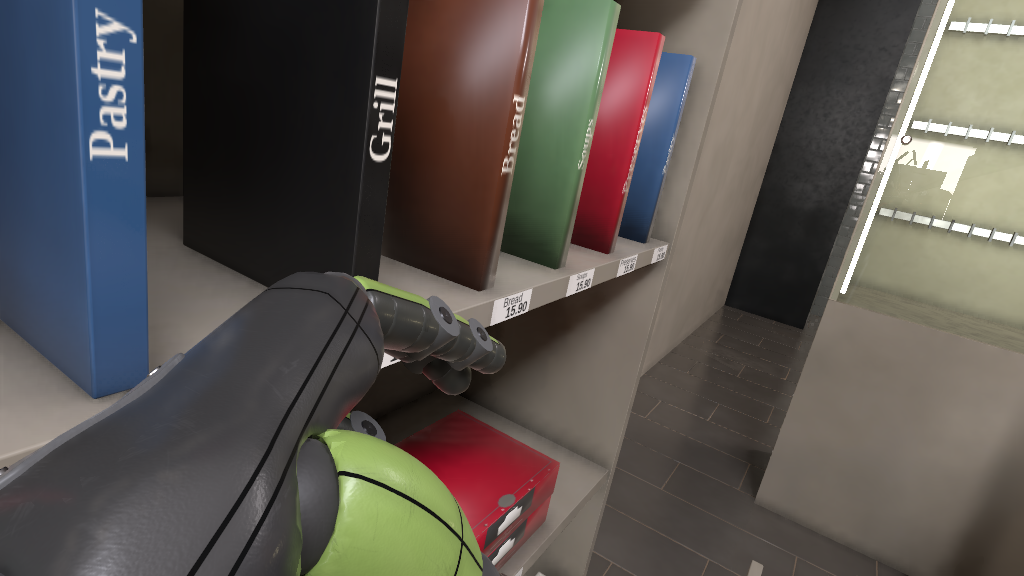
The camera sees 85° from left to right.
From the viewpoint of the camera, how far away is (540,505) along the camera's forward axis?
0.761 metres

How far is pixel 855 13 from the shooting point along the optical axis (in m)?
3.357

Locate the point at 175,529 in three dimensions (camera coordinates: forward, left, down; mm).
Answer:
(67, 41, 29)

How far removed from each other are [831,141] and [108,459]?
4135 mm

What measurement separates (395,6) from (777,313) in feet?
13.275

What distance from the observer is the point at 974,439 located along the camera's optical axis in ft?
4.792

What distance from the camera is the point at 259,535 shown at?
74mm

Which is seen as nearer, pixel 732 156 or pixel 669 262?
pixel 669 262

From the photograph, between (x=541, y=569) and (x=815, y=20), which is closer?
(x=541, y=569)

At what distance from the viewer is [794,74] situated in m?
3.542

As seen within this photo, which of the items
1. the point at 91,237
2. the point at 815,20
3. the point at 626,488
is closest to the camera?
the point at 91,237

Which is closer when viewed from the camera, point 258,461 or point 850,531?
point 258,461

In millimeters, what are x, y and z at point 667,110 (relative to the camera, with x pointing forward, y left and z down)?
(742, -206, -235)

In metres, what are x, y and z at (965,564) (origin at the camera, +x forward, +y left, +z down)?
(1.516, -1.227, 0.748)

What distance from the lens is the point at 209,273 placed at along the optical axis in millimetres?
388

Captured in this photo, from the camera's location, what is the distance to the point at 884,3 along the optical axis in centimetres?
327.6

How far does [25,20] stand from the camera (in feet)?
0.681

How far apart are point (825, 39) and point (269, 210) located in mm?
4018

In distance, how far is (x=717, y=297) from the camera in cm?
369.4

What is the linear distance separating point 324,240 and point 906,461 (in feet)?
5.848

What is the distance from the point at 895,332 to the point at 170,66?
5.616ft

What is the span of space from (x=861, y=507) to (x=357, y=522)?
6.409 ft

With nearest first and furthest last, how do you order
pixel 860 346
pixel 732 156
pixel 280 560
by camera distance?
pixel 280 560 < pixel 860 346 < pixel 732 156
